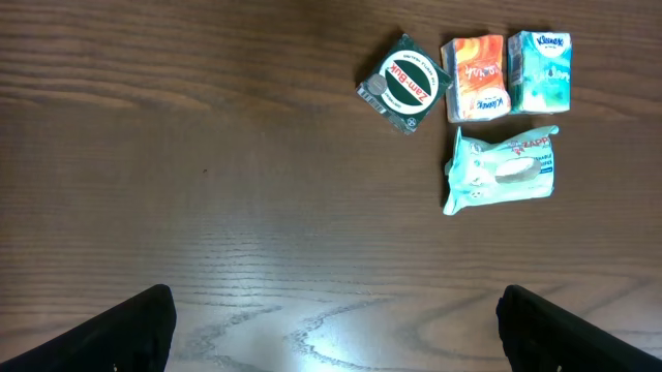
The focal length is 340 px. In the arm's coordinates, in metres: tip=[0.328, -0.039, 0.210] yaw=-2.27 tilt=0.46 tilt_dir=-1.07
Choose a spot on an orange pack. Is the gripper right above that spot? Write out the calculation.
Orange pack: at (472, 56)
Where the gripper would land: (290, 216)
Error right in the image ≈ 0.159 m
Error up in the image ≈ 0.147 m
Image right, in the arm's axes = (cos(yaw), sin(yaw)) = (cos(-2.27), sin(-2.27)) = (-0.644, -0.765)
Image up, in the arm's axes = (-sin(yaw), cos(yaw)) = (0.765, -0.644)
Move = error right × image right + error up × image up = 0.159 × (-0.644, -0.765) + 0.147 × (0.765, -0.644) = (0.010, -0.216) m
Target = tip + move = (0.328, -0.039) + (0.010, -0.216) = (0.338, -0.255) m
Length of the move = √(0.010² + (-0.216)²) = 0.216 m
Lined up (within 0.02 m)? 0.216 ≥ 0.02, so no
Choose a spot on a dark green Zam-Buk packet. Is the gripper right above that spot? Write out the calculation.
Dark green Zam-Buk packet: at (408, 83)
Where the gripper would land: (290, 216)
Error right in the image ≈ 0.101 m
Error up in the image ≈ 0.121 m
Image right, in the arm's axes = (cos(yaw), sin(yaw)) = (cos(-2.27), sin(-2.27)) = (-0.644, -0.765)
Image up, in the arm's axes = (-sin(yaw), cos(yaw)) = (0.765, -0.644)
Move = error right × image right + error up × image up = 0.101 × (-0.644, -0.765) + 0.121 × (0.765, -0.644) = (0.028, -0.155) m
Target = tip + move = (0.328, -0.039) + (0.028, -0.155) = (0.356, -0.194) m
Length of the move = √(0.028² + (-0.155)²) = 0.158 m
Lined up (within 0.02 m)? 0.158 ≥ 0.02, so no
